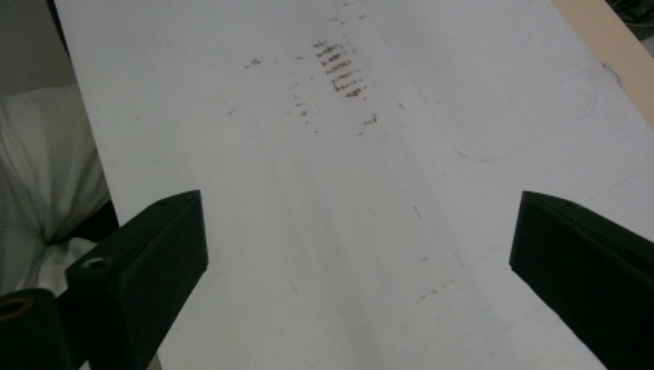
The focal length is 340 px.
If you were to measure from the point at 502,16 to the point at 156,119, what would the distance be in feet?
1.25

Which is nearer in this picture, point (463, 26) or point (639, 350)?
point (639, 350)

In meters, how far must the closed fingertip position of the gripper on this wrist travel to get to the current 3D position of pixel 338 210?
0.18

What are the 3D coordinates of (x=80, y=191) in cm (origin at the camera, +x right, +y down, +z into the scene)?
(-33.8, 1.0, 45.8)

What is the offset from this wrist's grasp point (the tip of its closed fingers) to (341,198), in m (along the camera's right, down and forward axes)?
(0.005, 0.006, 0.186)

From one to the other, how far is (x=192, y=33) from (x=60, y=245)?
0.30 metres

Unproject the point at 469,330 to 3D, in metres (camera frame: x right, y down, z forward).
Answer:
(0.116, 0.119, 0.270)

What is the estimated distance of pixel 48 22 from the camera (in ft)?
3.59

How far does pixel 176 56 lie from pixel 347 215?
23.1cm

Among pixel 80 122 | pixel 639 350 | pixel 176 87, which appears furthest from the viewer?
pixel 80 122

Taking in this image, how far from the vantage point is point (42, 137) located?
43.0 cm

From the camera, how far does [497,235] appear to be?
29.6 cm

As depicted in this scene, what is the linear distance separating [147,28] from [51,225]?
0.30m

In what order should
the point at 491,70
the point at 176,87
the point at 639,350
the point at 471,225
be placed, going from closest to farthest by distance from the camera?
1. the point at 639,350
2. the point at 471,225
3. the point at 176,87
4. the point at 491,70

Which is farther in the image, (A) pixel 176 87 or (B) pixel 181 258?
(A) pixel 176 87

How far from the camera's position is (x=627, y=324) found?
62 millimetres

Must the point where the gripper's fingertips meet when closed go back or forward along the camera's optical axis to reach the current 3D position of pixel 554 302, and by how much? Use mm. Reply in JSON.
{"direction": "back", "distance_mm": 33}

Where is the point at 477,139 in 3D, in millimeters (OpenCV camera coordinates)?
(146, -43, 323)

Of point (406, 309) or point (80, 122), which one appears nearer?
point (406, 309)

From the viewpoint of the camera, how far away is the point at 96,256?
0.199 feet

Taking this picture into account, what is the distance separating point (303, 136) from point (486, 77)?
0.660 ft

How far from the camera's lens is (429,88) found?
0.34 m

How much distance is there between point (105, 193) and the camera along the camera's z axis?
48.4 centimetres

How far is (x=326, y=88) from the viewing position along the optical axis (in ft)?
1.08

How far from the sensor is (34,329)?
51mm

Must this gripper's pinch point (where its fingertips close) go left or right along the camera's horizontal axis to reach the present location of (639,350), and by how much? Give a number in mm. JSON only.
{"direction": "right", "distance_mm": 49}

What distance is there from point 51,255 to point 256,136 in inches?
11.69
